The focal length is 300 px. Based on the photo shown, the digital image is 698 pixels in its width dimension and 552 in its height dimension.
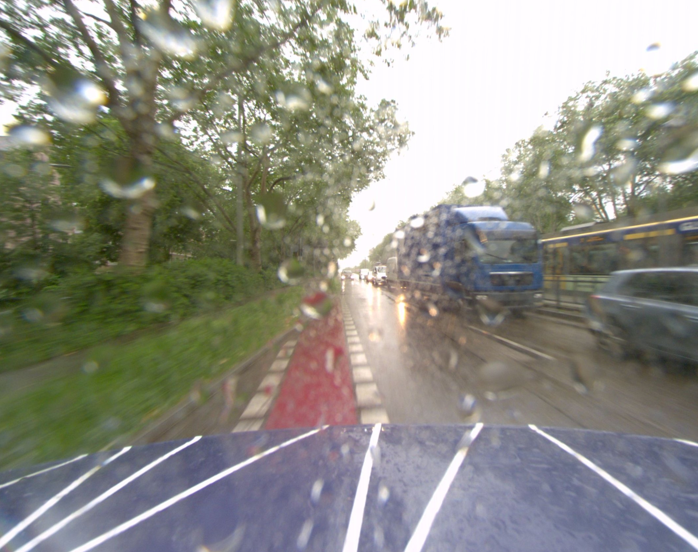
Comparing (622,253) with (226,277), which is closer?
(622,253)

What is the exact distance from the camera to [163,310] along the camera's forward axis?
30.1ft

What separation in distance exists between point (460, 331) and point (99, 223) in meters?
28.7

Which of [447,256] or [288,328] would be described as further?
[447,256]

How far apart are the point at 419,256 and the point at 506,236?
5.04 m

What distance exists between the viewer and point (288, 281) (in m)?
29.4

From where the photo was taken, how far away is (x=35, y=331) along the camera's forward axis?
641cm

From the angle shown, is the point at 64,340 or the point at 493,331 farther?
the point at 493,331

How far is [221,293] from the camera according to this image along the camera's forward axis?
537 inches

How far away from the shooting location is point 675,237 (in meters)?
8.02

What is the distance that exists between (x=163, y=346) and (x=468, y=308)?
7556mm

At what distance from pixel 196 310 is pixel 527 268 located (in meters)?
11.0

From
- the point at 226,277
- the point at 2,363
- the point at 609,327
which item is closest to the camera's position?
the point at 609,327

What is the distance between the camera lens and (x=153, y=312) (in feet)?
28.4

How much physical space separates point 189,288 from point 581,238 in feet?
50.0

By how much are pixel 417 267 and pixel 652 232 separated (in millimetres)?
8181

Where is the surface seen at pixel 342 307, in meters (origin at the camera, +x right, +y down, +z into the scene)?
(-0.22, 1.41, 13.83)

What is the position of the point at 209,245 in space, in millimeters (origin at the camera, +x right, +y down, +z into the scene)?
(-22241, -4897, 51275)

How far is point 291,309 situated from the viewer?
11.8 meters

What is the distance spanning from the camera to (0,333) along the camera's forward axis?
5950 mm

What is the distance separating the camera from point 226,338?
603 cm

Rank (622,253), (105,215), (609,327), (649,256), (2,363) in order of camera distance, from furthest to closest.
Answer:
1. (105,215)
2. (622,253)
3. (649,256)
4. (2,363)
5. (609,327)

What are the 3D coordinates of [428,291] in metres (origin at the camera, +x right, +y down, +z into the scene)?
(3.49, 0.65, 12.65)
